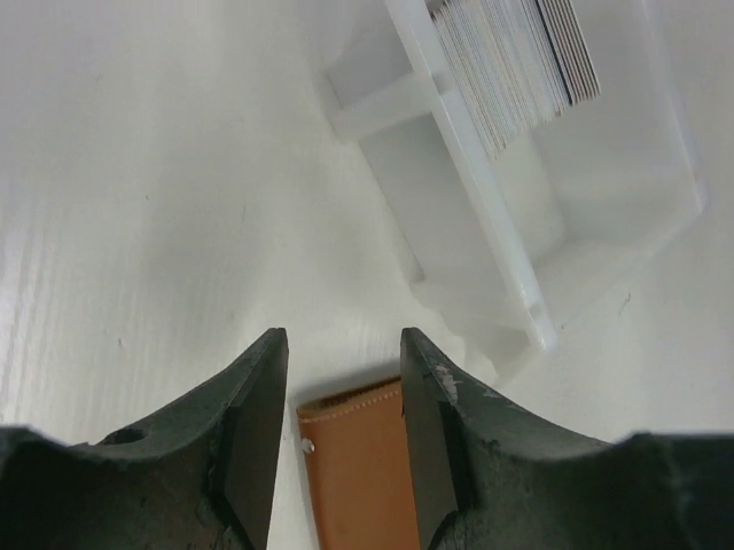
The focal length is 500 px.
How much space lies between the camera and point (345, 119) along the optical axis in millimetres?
209

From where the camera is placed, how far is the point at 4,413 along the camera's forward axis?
17.3 cm

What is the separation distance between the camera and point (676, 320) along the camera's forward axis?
0.36 metres

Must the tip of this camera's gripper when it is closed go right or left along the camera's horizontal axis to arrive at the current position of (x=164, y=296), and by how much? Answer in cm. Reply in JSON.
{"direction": "left", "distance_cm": 7.4}

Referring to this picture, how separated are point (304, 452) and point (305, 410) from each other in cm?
1.9

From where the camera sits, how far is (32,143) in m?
0.17

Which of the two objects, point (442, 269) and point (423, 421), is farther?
point (442, 269)

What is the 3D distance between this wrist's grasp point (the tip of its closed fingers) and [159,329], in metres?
0.09

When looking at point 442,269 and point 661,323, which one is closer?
point 442,269

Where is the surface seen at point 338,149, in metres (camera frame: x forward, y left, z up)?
(0.226, 0.013, 0.057)

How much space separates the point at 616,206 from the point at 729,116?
7.51 inches

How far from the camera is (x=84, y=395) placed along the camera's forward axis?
0.18 meters

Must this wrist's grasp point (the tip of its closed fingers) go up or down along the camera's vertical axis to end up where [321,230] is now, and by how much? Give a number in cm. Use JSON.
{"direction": "up", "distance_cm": 3.9}

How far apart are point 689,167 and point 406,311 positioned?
144 millimetres

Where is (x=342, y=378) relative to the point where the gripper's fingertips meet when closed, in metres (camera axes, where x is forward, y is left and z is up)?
(0.087, 0.005, -0.030)

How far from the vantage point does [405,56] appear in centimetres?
17.3

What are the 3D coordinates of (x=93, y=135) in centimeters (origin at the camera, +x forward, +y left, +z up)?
(18.0, 10.2, 5.2)

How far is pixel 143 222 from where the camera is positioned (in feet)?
0.62

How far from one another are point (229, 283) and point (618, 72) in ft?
0.65

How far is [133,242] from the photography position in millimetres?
190

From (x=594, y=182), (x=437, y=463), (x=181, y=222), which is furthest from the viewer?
(x=594, y=182)

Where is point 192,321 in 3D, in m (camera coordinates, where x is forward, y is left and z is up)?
(0.202, 0.072, -0.019)

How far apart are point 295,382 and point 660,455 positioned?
20.2 centimetres

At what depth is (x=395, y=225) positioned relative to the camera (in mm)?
244

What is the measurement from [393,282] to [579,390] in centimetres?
15.4

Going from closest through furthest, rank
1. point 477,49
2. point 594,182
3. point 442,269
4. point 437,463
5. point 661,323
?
point 437,463
point 477,49
point 442,269
point 594,182
point 661,323

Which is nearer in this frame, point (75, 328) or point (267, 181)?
point (75, 328)
